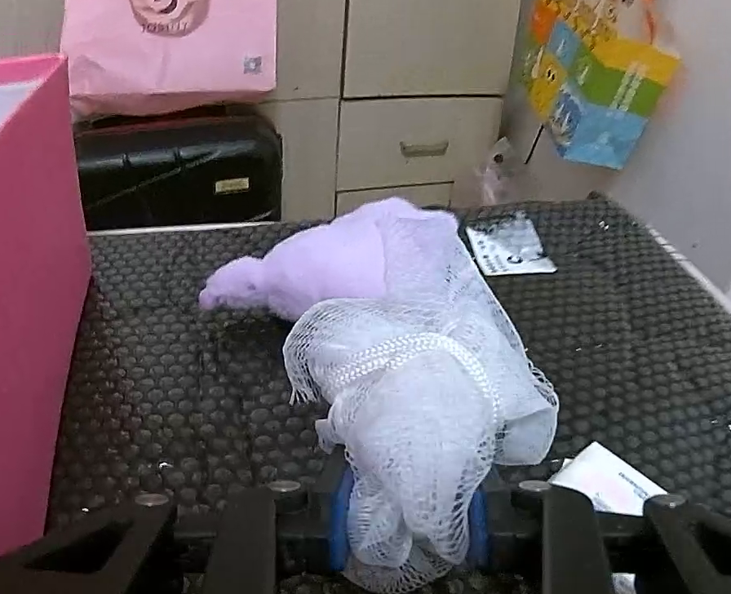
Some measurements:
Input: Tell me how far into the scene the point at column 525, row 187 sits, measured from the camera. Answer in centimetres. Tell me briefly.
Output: Depth: 114.4 cm.
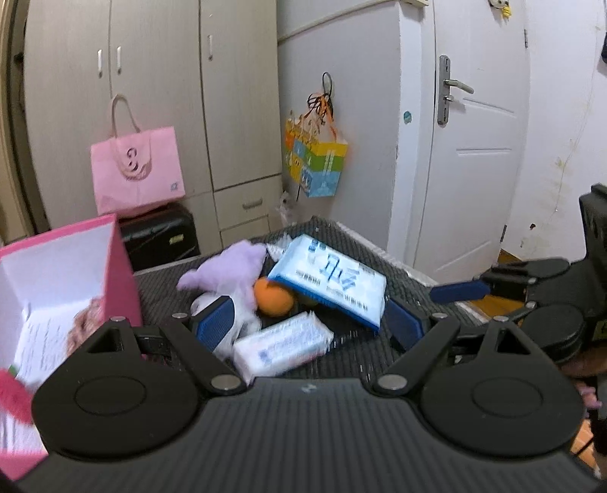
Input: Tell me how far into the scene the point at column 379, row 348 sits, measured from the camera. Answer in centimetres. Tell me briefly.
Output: Depth: 25.7 cm.
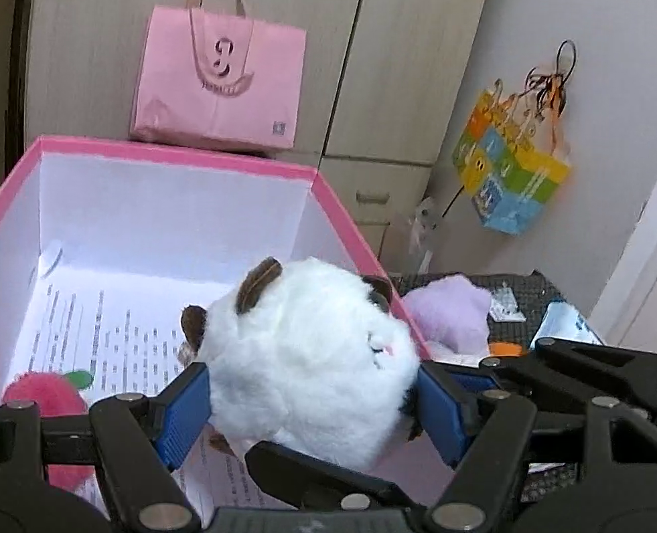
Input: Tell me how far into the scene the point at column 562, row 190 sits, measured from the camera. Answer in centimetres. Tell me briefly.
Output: Depth: 93.6 cm.
